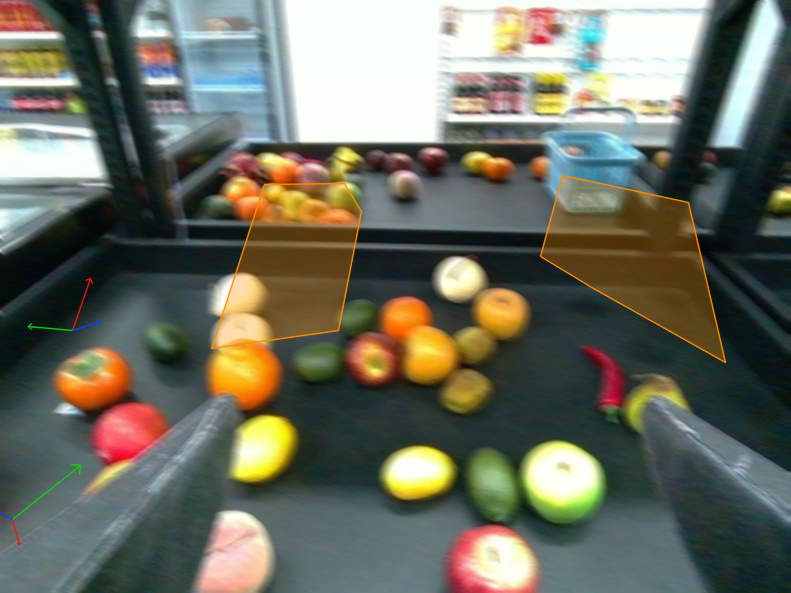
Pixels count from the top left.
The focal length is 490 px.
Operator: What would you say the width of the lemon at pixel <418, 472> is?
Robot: 3.2 inches
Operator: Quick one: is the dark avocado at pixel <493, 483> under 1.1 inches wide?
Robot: nope
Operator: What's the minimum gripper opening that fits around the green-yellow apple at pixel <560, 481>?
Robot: 3.2 inches
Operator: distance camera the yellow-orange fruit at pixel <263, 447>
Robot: 22.1 inches
